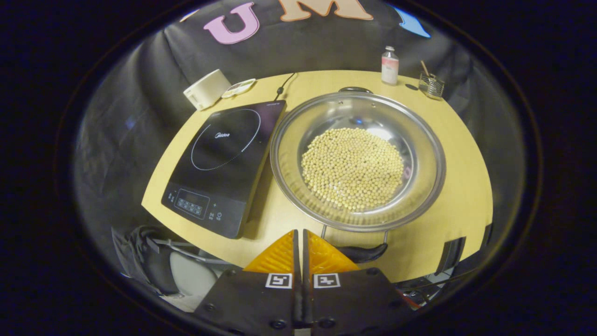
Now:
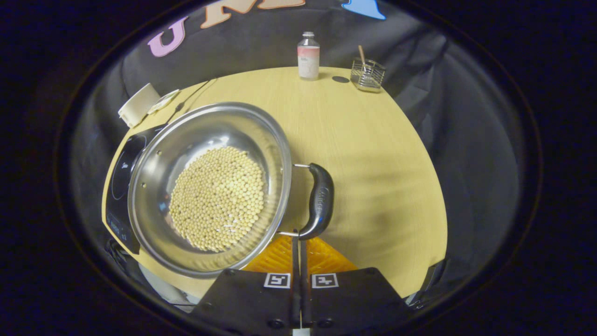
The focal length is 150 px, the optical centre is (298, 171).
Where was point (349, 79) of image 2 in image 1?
[417, 87]
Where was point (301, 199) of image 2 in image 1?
hidden
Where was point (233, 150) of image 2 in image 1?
[369, 133]
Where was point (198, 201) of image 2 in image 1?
[346, 168]
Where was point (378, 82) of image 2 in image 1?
[440, 92]
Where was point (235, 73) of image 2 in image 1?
[316, 70]
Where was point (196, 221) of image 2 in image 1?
[346, 185]
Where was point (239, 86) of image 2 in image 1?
[333, 82]
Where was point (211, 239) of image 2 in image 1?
[366, 199]
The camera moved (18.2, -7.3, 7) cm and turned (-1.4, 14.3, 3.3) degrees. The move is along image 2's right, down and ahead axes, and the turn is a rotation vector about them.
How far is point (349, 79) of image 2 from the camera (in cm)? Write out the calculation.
In image 1: (417, 87)
Lens distortion: too large to triangulate
Depth by eye ≈ 39.4 cm
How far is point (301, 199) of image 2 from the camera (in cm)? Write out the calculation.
In image 1: hidden, so can't triangulate
Depth by eye ≈ 20.4 cm
